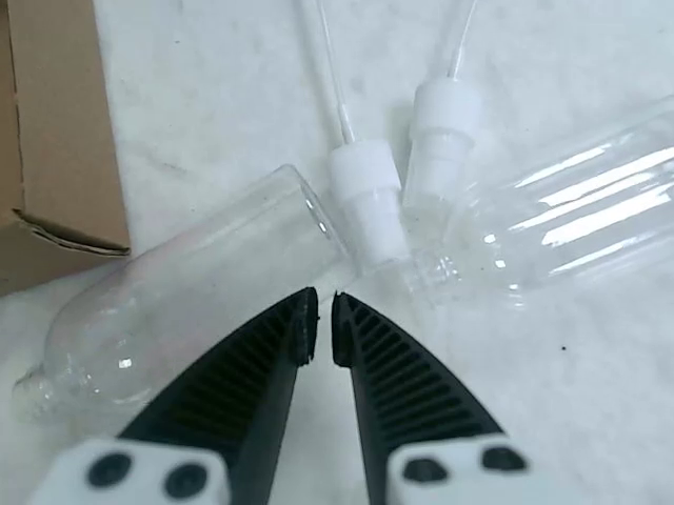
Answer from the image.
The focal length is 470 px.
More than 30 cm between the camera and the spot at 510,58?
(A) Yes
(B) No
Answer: B
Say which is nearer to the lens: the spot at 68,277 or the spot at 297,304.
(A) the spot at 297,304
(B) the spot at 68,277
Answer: A
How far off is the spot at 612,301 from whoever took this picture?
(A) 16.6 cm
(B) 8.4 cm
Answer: A
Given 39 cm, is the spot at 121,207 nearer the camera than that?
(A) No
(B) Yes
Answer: B
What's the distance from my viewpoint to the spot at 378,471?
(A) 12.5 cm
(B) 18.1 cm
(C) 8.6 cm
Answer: C
